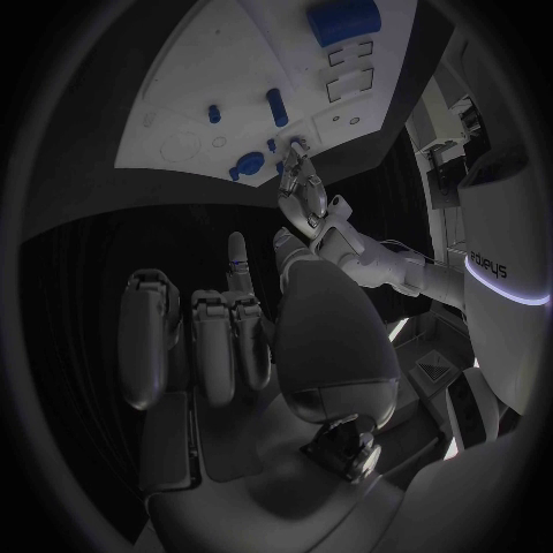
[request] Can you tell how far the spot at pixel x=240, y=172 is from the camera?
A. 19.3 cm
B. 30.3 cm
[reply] B.
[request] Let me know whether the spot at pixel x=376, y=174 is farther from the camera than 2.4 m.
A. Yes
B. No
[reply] B.
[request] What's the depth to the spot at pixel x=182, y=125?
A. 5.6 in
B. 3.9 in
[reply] A.
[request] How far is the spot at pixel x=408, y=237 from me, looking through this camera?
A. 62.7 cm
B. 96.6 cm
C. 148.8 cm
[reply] B.
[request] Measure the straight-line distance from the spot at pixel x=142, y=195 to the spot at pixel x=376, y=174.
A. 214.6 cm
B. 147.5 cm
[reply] B.
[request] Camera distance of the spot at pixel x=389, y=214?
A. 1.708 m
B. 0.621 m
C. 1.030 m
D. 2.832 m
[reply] C.
